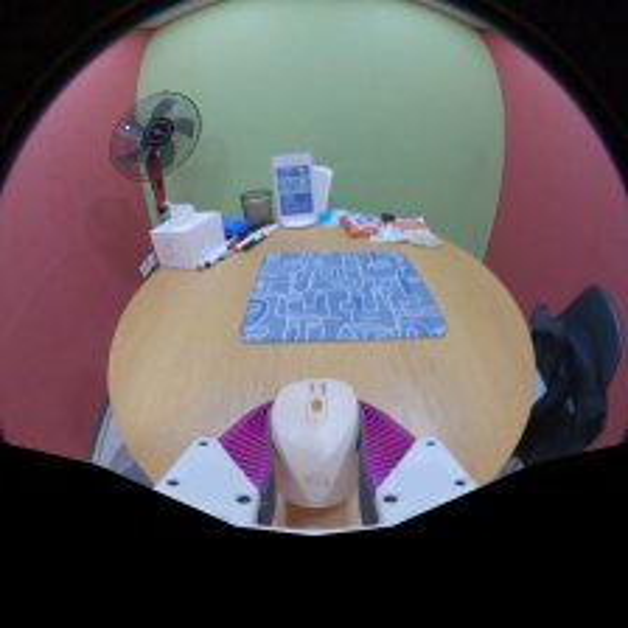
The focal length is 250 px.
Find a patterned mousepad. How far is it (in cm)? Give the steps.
Location: (295, 298)
Endpoints: (250, 297), (430, 297)
Apparent span = 430 - 250 = 180 px
Actual span ≈ 29.9 cm
Distance from the camera = focal length · actual span / apparent span = 250 · 29.9 / 180 = 41.5 cm
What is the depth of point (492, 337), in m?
0.308
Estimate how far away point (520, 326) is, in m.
0.321
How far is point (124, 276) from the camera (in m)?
1.140
